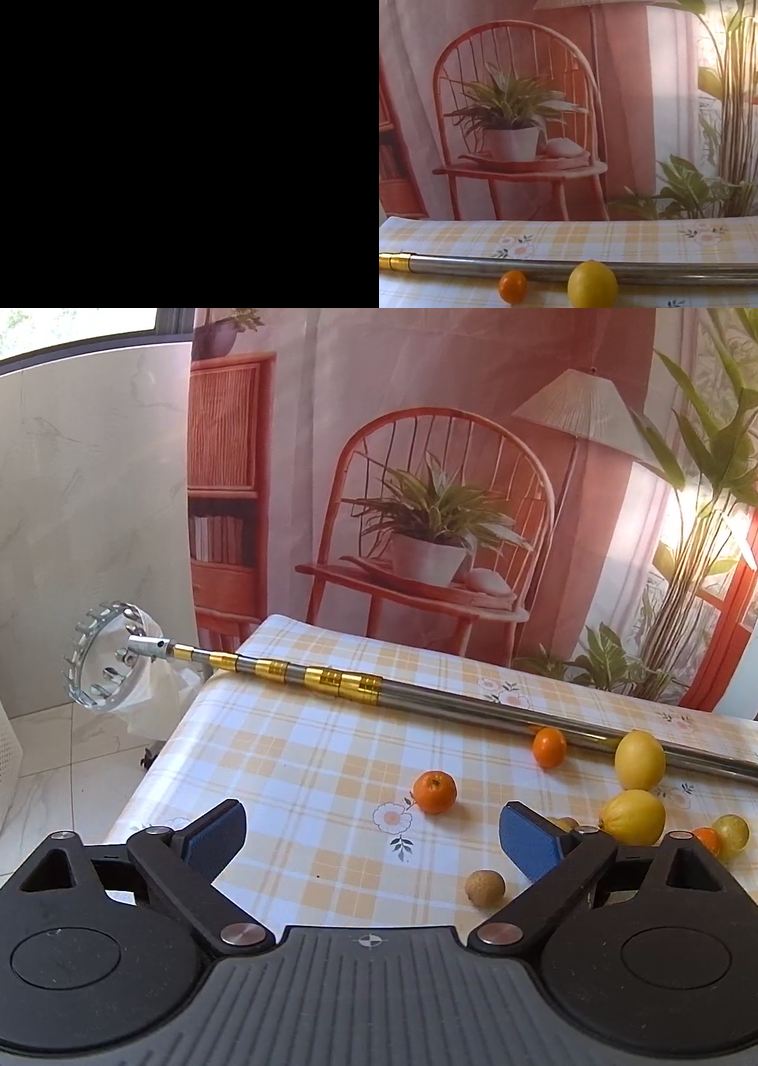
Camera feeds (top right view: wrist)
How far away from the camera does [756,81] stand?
2.173ft

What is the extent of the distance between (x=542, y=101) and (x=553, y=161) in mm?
146

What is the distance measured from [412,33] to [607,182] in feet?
1.958

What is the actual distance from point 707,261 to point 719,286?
54 millimetres

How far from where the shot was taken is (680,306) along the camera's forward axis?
0.376 m

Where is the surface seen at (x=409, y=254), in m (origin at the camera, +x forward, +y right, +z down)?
(0.501, -0.238, 0.139)

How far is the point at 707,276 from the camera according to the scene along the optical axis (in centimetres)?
38.8

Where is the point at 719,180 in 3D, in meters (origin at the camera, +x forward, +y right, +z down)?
(0.765, 0.328, 0.051)

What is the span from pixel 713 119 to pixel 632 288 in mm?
446

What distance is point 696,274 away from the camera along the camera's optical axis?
1.286ft

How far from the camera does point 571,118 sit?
0.815 meters

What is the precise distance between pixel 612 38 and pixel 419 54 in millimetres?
460

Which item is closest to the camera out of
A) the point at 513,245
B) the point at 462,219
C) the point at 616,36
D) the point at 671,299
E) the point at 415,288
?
the point at 671,299

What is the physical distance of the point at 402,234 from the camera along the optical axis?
61.8 cm

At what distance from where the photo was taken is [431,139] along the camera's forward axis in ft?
3.054

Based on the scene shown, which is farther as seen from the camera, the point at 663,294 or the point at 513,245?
the point at 513,245

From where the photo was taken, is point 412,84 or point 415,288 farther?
point 412,84

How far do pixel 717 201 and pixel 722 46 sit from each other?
34.3 cm

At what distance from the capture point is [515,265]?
450mm

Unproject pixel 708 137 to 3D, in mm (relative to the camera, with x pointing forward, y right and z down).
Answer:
(742, 290, -41)

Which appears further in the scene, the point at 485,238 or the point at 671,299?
the point at 485,238

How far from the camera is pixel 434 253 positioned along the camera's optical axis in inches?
21.55

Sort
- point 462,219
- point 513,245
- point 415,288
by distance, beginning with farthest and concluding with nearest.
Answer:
point 462,219 → point 513,245 → point 415,288
